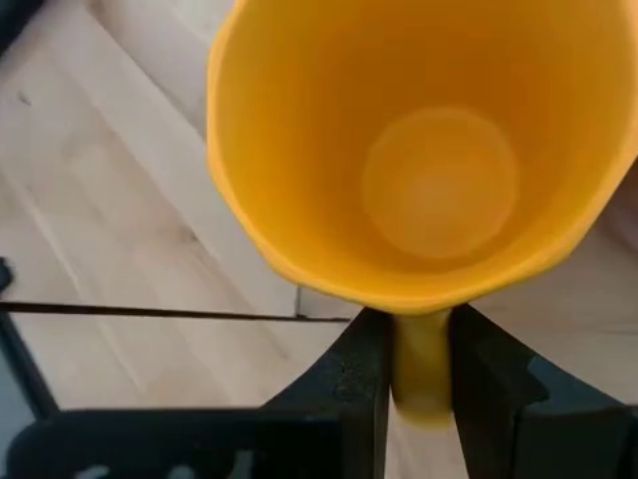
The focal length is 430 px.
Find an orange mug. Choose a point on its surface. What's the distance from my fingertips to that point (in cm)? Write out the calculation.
Where the fingertips would meet: pixel (422, 315), depth ≈ 10.9 cm
Orange mug: pixel (428, 124), depth ≈ 14.1 cm
Forward = object depth - fingertip depth = 14.1 - 10.9 = 3.2 cm
Right of the fingertips ≈ 0.5 cm
Down from the fingertips ≈ -5.7 cm
Straight-line distance = sqrt(forward^2 + right^2 + down^2) = sqrt(3.2^2 + 0.5^2 + (-5.7)^2) = 6.6 cm
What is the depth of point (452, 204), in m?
0.140
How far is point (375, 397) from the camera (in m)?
0.067
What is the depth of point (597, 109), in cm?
9.2
